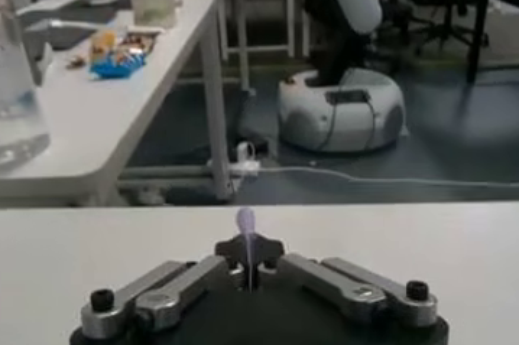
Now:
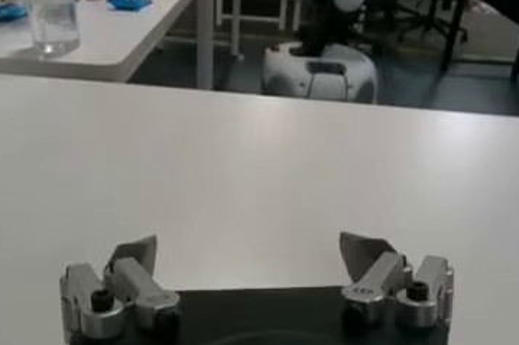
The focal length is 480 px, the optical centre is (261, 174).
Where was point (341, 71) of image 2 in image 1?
[365, 98]
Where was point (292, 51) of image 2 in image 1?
[308, 81]
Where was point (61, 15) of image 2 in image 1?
[17, 108]
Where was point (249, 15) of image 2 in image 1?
[256, 45]
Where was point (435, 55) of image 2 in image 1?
[457, 65]
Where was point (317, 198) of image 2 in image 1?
out of view
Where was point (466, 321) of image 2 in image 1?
out of view
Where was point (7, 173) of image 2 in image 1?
out of view
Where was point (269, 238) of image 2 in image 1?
out of view
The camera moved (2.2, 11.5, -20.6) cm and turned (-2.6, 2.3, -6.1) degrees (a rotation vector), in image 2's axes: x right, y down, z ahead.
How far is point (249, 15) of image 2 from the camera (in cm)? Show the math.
Match in image 1: (256, 45)
Lens distortion: small
Without the rotation = (256, 45) rotated by (2.6, -2.3, 6.1) degrees = (252, 20)
Disparity in y = 20 - 15 = 5 px, too small to triangulate
Depth by eye ~ 390.1 cm
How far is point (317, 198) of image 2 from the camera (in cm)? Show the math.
Match in image 1: out of view, so can't triangulate
Depth by eye ~ 43.5 cm
